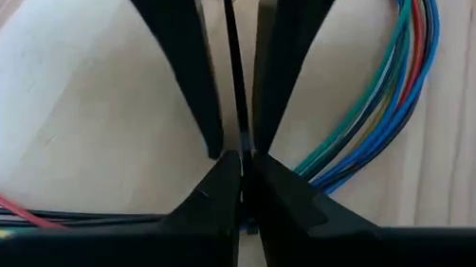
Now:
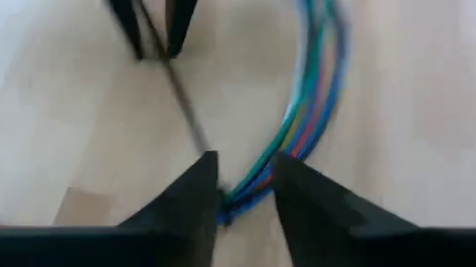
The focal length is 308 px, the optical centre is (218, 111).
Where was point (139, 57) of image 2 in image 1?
moved
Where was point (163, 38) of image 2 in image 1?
moved
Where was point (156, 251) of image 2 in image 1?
on the gripper
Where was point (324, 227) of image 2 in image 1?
on the gripper
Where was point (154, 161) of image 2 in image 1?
hidden
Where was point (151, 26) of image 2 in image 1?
moved
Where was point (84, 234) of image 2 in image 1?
on the gripper
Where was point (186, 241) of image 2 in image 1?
on the gripper
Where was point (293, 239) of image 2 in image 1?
on the gripper
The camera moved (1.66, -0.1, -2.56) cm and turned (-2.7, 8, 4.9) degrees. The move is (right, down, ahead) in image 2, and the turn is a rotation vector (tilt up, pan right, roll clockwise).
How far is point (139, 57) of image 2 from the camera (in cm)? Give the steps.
Match in image 1: it moved, so can't triangulate
Estimated depth ≈ 16.1 cm
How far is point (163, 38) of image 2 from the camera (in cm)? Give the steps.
Match in image 1: it moved, so can't triangulate
Estimated depth ≈ 16.9 cm
